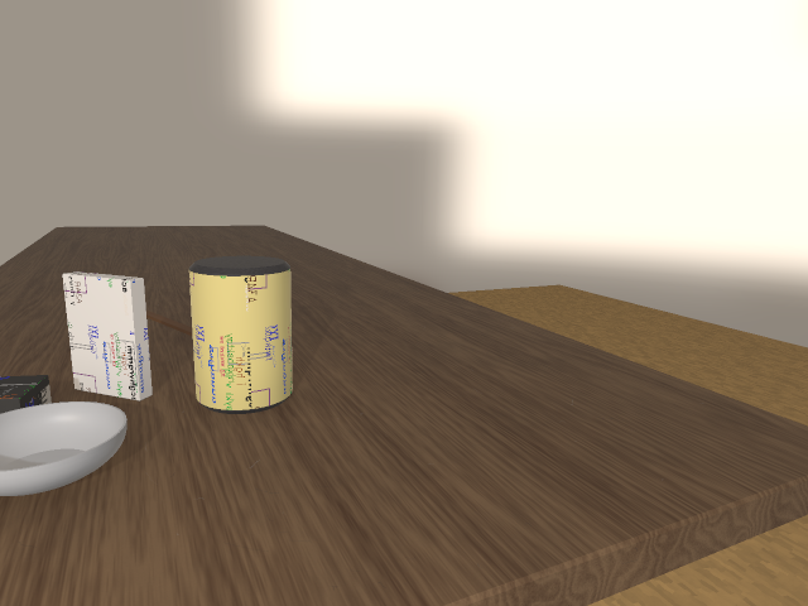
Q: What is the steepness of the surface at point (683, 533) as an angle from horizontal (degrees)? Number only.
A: 89
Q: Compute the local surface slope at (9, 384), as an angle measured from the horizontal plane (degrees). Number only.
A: 0
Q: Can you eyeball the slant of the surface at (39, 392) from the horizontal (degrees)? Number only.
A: 89
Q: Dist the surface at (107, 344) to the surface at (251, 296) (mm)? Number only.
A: 132
